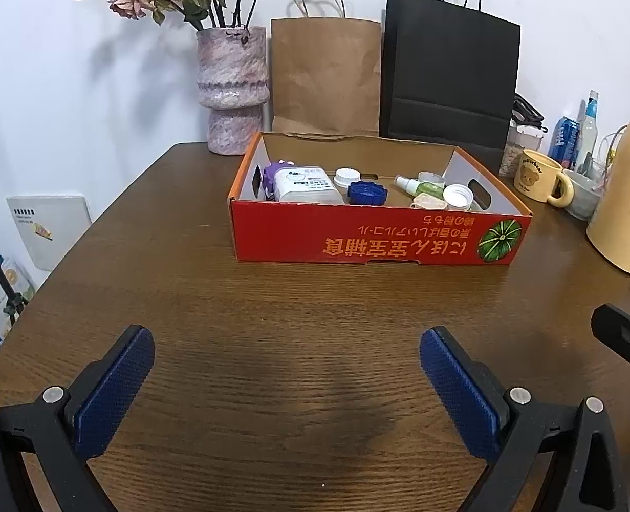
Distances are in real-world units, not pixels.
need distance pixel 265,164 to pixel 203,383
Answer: 0.323 m.
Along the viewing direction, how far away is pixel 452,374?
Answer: 0.085 m.
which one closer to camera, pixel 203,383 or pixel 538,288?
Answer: Pixel 203,383.
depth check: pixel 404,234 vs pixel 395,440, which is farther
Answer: Pixel 404,234.
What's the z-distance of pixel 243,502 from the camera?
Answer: 0.138 m.
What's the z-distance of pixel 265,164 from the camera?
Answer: 0.436 m.
